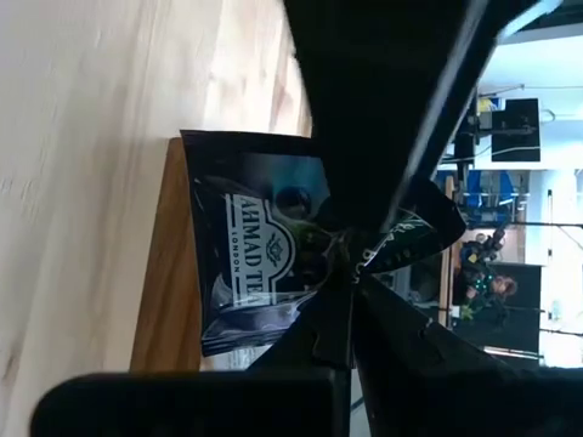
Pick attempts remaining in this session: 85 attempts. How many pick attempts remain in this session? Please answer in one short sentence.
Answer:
There are 85 pick attempts remaining in this session.
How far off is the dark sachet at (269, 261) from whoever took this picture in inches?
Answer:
4.2 in
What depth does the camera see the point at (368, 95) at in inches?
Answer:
2.7 in
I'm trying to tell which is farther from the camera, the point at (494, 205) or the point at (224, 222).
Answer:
the point at (494, 205)
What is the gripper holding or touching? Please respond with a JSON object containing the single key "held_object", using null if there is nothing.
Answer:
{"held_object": "dark tea sachet"}
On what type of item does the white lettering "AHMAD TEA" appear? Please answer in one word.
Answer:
Sachet
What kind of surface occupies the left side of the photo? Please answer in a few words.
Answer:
A light wooden surface
